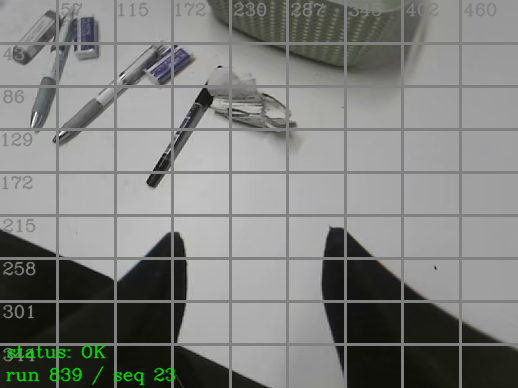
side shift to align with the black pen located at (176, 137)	Left: 0.07 m
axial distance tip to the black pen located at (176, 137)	0.24 m
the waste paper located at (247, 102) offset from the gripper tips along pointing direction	0.26 m
